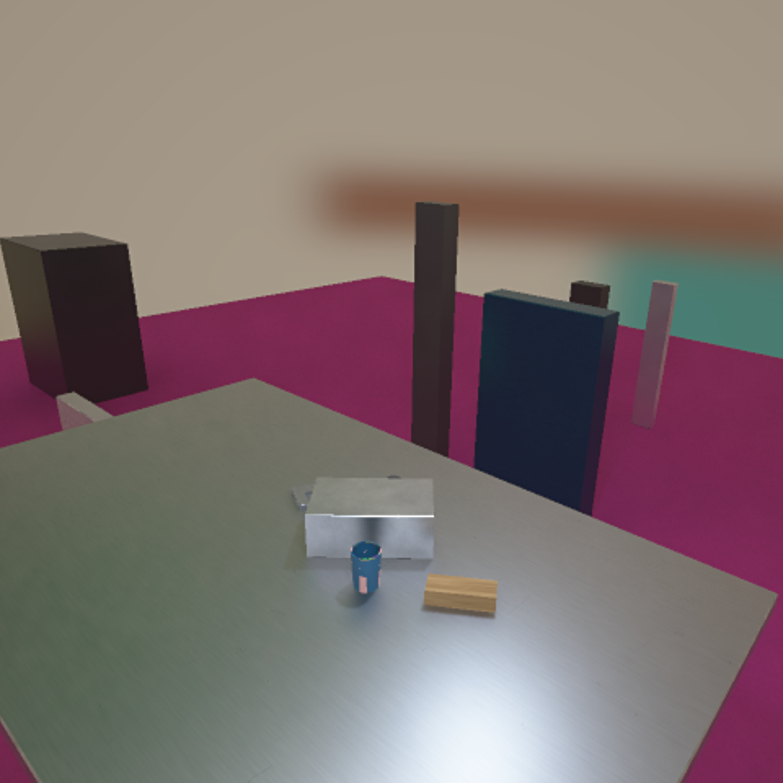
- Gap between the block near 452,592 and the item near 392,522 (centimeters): 6.0 centimetres
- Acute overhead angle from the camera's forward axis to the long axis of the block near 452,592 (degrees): 79 deg
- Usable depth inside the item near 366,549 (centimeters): 4.8 centimetres
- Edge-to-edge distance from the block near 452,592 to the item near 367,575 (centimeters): 6.1 centimetres
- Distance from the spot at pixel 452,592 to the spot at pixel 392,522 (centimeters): 13.0 centimetres
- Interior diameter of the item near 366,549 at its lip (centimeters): 3.6 centimetres
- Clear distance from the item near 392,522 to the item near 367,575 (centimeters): 3.6 centimetres
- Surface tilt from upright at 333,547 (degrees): 0 deg
